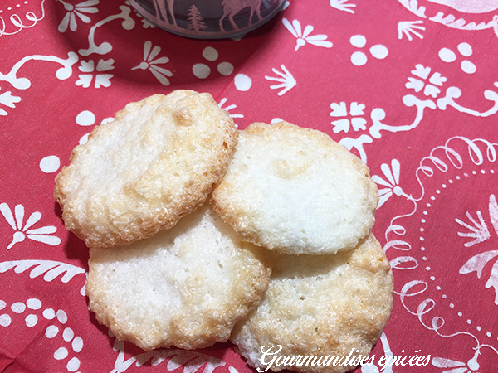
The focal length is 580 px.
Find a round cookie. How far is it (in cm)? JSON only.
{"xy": [145, 168], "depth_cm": 20.1}
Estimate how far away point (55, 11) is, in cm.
28.4
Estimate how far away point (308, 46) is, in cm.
28.7
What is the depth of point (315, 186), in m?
0.206
